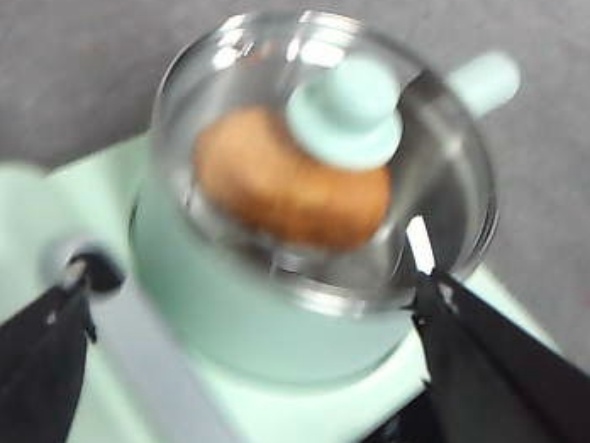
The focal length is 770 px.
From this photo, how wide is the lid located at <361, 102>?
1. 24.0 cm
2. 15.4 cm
2. 15.4 cm
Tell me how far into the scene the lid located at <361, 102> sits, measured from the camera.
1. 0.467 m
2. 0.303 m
2. 0.303 m
